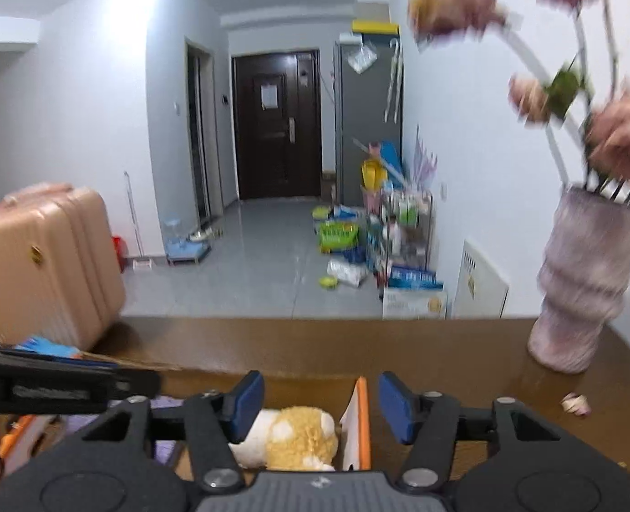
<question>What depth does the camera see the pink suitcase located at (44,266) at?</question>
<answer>33.6 centimeters</answer>
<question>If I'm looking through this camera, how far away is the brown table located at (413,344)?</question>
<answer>43.1 centimeters</answer>
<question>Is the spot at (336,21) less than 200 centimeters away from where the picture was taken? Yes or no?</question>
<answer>no</answer>
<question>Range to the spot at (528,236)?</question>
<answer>81.5 centimeters</answer>
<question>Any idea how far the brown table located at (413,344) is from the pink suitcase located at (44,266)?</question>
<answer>50.5 centimeters</answer>
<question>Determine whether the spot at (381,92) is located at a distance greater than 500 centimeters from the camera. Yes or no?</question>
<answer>no</answer>
